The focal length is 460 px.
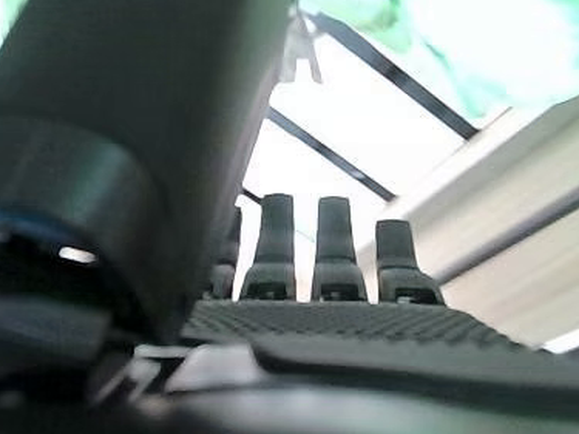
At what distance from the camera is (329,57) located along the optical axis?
0.906ft

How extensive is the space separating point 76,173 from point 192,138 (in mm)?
14

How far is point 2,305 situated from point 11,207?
0.012m

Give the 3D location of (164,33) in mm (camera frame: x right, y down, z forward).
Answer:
(-16, -23, 56)

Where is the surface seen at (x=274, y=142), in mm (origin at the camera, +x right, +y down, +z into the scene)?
(-12, -53, 326)

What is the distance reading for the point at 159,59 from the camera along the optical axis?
0.180 ft

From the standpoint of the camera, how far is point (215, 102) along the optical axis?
0.059 metres

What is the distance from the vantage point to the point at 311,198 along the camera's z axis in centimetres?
34.9

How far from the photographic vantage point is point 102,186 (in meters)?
0.049

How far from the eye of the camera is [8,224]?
0.156ft

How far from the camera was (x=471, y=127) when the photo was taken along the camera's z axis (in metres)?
0.286

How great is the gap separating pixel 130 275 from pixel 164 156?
0.014 m

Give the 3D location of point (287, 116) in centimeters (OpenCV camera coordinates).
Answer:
(-0.2, -6.8, 31.0)

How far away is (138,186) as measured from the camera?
51 mm

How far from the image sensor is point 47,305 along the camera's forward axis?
5.2cm
